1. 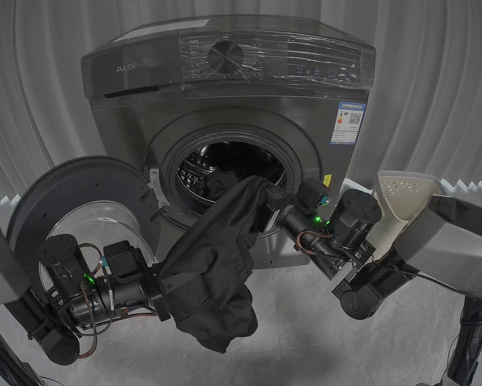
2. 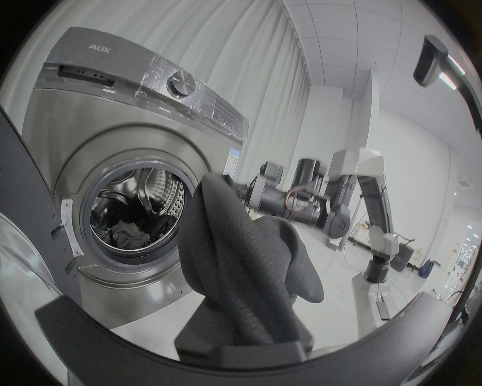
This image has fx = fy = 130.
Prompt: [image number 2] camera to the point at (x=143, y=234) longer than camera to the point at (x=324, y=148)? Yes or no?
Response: no

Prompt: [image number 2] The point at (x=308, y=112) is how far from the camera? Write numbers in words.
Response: two hundred twenty centimetres

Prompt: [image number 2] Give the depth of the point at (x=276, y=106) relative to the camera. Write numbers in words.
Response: one hundred thirty-two centimetres

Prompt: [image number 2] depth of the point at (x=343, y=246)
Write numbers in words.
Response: one hundred fifty-two centimetres

